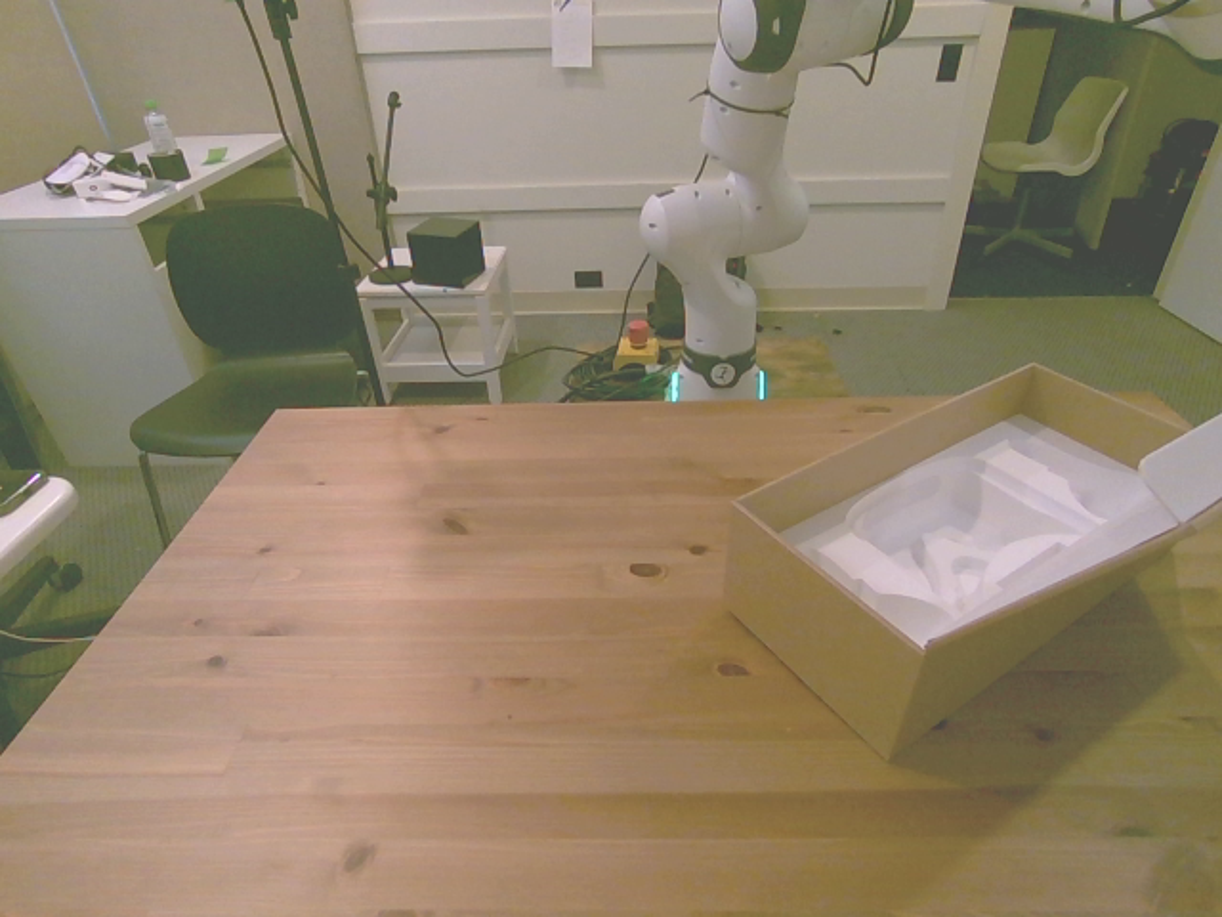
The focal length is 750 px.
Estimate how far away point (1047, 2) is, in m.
0.626
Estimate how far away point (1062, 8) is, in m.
0.624
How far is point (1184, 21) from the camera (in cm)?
49.9
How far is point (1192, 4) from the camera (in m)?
0.477
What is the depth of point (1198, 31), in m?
0.504
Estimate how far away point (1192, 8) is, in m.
0.481
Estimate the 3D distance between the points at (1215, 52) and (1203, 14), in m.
0.056
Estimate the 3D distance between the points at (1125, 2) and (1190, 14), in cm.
12.0
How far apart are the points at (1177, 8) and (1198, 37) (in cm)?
4.2
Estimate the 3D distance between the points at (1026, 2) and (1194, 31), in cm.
16.8
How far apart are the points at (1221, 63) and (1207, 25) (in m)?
0.060
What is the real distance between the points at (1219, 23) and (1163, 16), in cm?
3.2
